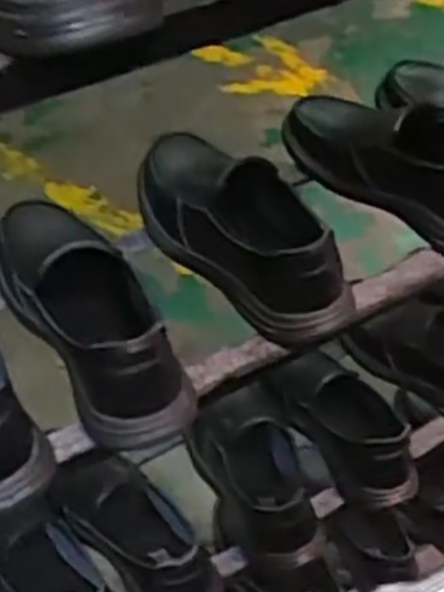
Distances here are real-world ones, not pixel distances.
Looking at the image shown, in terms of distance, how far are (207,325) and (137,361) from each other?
1331 millimetres

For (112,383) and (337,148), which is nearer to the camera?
(112,383)

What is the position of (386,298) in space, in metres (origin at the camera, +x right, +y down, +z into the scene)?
(0.146, 0.002, 0.770)

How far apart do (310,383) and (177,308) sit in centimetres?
91.6

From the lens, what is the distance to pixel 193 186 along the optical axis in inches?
30.73

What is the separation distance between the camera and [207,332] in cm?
194.6

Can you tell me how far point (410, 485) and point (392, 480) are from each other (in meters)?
0.02

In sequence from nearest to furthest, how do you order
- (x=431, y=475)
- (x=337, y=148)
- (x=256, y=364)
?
(x=256, y=364), (x=337, y=148), (x=431, y=475)

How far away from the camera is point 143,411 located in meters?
0.62

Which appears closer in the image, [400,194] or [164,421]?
[164,421]

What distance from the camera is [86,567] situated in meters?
0.91

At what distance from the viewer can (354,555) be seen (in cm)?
121.2

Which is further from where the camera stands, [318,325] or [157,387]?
[318,325]

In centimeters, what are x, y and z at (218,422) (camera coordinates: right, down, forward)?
(-0.4, 14.6, 100.0)

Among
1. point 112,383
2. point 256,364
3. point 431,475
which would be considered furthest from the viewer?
point 431,475

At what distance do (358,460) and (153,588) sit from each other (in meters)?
0.26

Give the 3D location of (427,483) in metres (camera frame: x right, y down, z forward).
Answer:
(0.337, 0.307, 1.400)

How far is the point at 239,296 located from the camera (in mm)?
748

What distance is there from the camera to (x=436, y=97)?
0.95 m

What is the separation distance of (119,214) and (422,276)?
1748 mm

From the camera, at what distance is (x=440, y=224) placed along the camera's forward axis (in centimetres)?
79.9

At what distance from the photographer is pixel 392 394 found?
117.8cm

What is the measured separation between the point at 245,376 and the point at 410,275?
18.8 cm
